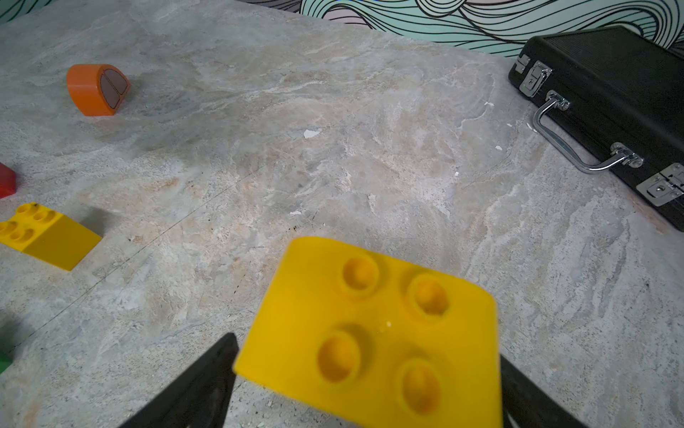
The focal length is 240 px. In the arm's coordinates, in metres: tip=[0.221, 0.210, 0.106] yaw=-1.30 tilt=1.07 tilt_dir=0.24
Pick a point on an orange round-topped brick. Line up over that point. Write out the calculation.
Orange round-topped brick: at (97, 89)
Going straight down, the gripper lands at: (341, 368)
Offset right in the image ≈ -0.295 m
Offset up in the image ≈ 0.256 m
Image right, in the arm's axes = (cos(yaw), sin(yaw)) = (cos(-1.30), sin(-1.30)) = (0.267, -0.964)
Image up, in the arm's axes = (-sin(yaw), cos(yaw)) = (0.964, 0.267)
Move = offset right × image right + offset up × image up = -0.295 × (0.267, -0.964) + 0.256 × (0.964, 0.267) = (0.168, 0.353) m
Target = tip + move = (0.221, 0.210) + (0.168, 0.353) = (0.389, 0.563) m
Distance to move = √(0.168² + 0.353²) = 0.391 m
Lined up before moving (within 0.02 m)? 0.391 ≥ 0.02, so no
